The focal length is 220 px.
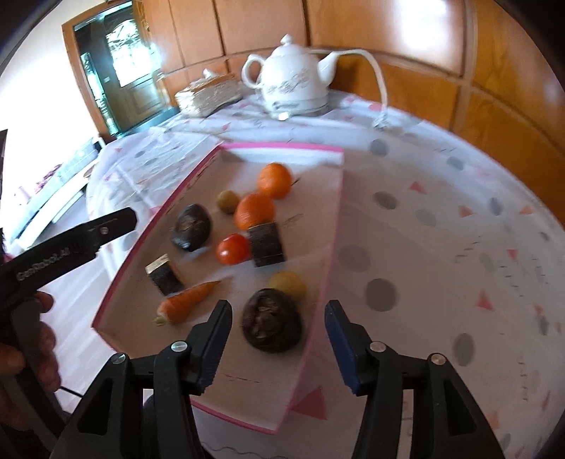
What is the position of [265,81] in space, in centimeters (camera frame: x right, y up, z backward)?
(-2.7, 35.1, -36.4)

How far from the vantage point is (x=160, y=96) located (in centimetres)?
188.1

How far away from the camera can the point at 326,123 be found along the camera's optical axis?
0.334m

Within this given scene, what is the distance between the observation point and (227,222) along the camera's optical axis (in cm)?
23.0

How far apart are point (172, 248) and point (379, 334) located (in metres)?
0.218

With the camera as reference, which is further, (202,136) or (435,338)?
(202,136)

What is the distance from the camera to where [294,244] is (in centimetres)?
20.2

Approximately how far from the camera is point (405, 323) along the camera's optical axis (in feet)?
0.483

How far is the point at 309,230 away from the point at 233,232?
77 mm

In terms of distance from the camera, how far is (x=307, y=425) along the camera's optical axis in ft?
0.365

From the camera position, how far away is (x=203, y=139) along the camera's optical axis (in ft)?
1.242

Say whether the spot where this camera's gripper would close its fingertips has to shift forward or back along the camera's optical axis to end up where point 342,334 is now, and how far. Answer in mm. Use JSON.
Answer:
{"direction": "back", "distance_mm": 45}

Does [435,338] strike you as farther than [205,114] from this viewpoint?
No

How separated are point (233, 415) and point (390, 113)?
54.0 centimetres

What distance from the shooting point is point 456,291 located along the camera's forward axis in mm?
156

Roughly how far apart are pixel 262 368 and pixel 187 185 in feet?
0.744

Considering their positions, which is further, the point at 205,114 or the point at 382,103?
the point at 205,114

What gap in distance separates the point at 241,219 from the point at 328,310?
0.123m

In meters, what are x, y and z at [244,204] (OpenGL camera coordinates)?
(-0.031, 0.039, -0.196)

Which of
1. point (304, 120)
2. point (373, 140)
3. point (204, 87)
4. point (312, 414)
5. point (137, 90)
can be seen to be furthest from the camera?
point (137, 90)

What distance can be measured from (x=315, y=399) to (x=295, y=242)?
0.137 metres

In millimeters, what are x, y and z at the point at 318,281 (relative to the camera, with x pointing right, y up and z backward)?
(34, -29, -176)

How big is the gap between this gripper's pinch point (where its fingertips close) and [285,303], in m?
0.009

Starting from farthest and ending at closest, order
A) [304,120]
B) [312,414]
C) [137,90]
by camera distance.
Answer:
[137,90]
[304,120]
[312,414]

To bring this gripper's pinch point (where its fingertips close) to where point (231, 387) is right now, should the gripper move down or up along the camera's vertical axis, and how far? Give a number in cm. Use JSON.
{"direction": "down", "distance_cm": 6.6}

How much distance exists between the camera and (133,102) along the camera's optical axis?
8.358ft

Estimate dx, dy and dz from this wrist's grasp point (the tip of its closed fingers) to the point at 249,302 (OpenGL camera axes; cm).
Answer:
(-2.0, -0.1, -1.2)
